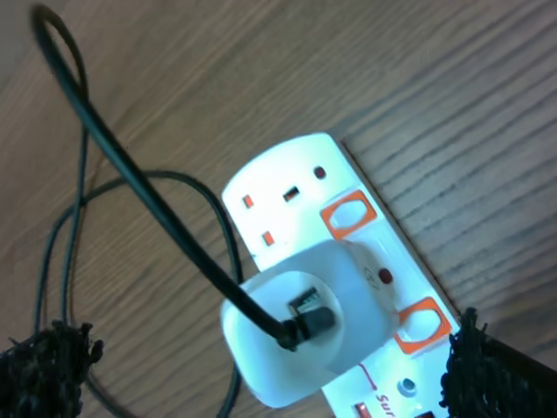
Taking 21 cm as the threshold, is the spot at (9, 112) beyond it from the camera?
Yes.
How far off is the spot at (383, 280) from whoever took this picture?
I'd say 16.1 cm.
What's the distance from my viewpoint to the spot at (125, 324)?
Close to 26.8 cm.
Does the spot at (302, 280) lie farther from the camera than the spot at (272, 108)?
No.
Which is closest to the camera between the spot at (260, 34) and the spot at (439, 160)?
Closer: the spot at (439, 160)
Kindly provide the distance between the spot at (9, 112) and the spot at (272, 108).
Around 29.8 cm, point to point.
